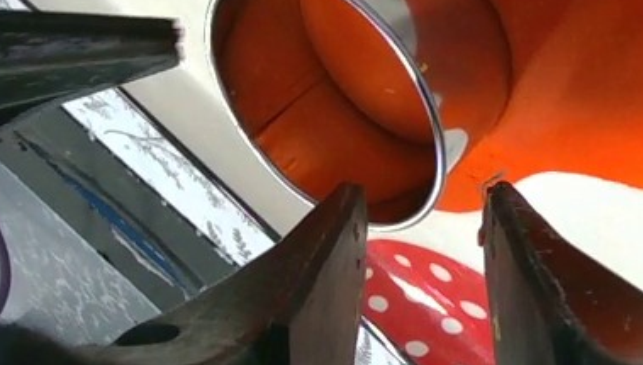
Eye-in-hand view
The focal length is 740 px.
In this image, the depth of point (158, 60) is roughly 15.3 cm.
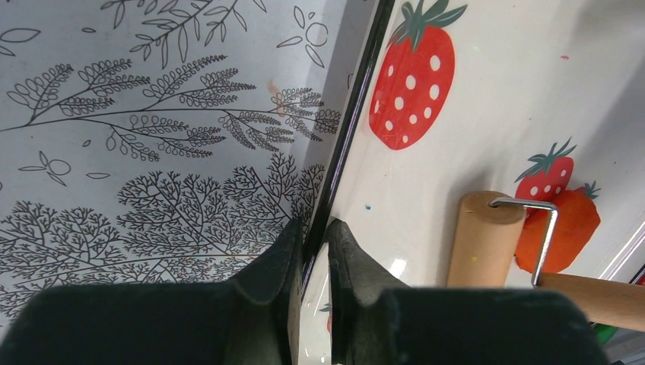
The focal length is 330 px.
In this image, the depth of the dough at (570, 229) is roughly 21.9 cm.
